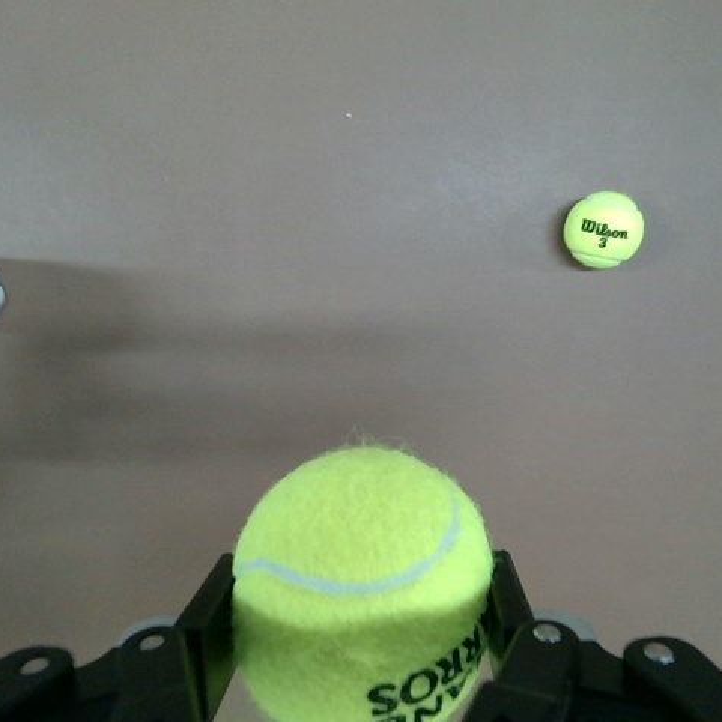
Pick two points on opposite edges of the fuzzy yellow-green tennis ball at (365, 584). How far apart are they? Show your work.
Actual size ≈ 5.7 cm
Edge pixels: (235, 584), (489, 584)
Apparent size = 489 - 235 = 254 px
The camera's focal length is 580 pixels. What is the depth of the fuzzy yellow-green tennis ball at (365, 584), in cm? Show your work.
Depth = focal length * actual size / apparent size = 580 * 5.7 / 254 = 13.0 cm
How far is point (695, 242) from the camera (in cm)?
56.3
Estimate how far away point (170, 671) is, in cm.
10.3
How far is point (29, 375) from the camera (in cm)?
59.3
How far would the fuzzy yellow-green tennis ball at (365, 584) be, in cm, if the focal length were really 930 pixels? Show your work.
Depth = focal length * actual size / apparent size = 930 * 5.7 / 254 = 20.9 cm
